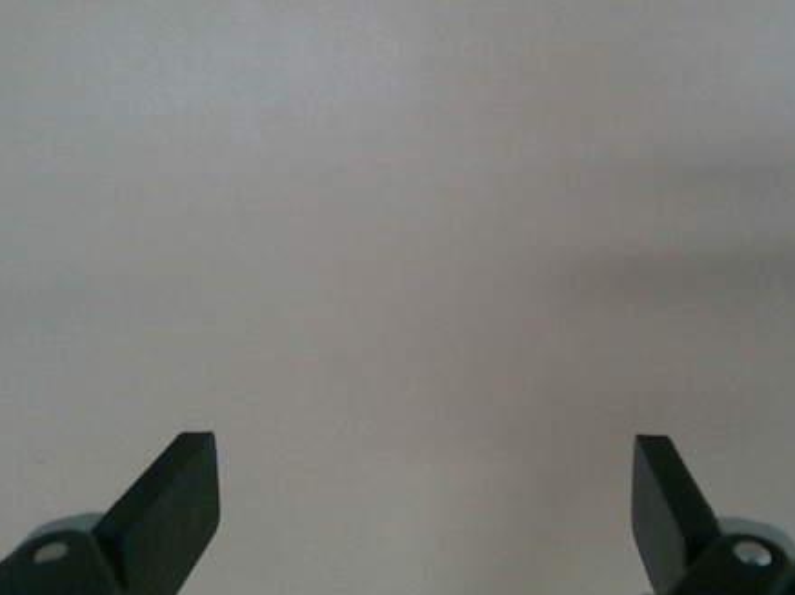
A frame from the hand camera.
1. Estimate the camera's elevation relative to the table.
60.3 centimetres
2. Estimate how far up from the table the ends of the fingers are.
44.9 centimetres
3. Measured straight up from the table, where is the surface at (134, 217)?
0.0 centimetres
